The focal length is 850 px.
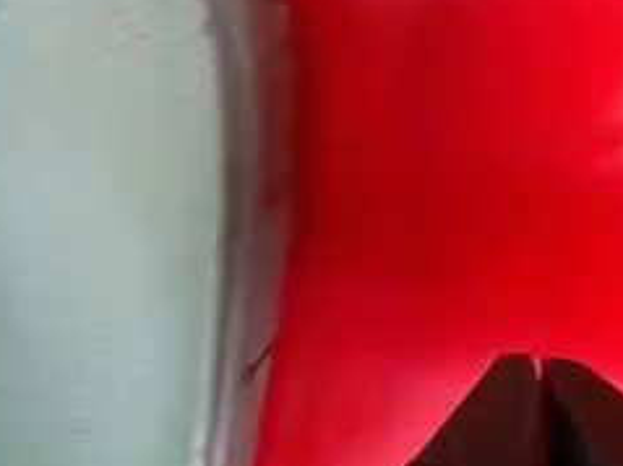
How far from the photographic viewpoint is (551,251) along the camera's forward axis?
0.123m

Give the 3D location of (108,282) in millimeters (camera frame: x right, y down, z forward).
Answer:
(-29, 7, 131)

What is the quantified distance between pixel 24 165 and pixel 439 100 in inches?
2.39

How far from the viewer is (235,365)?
5.06 inches

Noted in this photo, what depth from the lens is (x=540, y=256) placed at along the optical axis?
12.4cm

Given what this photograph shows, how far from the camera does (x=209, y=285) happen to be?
0.126 metres

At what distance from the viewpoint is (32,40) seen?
128mm

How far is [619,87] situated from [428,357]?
5.0 cm

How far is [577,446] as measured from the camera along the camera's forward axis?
0.256 ft

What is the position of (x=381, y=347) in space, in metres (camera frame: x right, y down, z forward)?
(0.011, 0.018, 0.133)

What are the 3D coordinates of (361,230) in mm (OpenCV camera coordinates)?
(8, 0, 130)

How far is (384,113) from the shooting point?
0.126 meters

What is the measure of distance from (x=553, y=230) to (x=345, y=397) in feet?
0.141

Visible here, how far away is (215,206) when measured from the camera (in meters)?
0.124

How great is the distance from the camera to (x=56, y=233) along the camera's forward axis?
132 mm

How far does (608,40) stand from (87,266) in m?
0.083

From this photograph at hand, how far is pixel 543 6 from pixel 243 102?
44 millimetres
